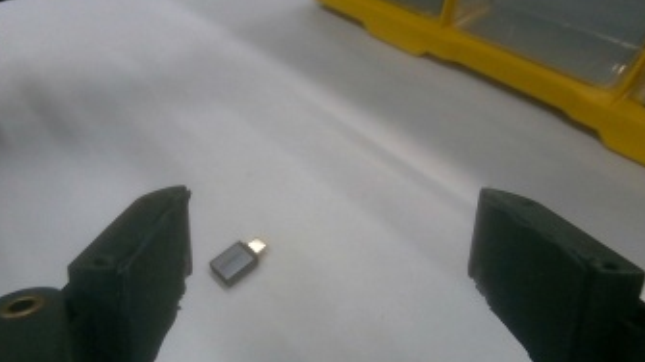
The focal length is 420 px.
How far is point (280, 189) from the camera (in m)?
0.232
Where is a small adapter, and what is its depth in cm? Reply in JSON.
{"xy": [233, 264], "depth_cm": 19.3}
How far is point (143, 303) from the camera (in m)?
0.070
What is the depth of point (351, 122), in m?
0.270
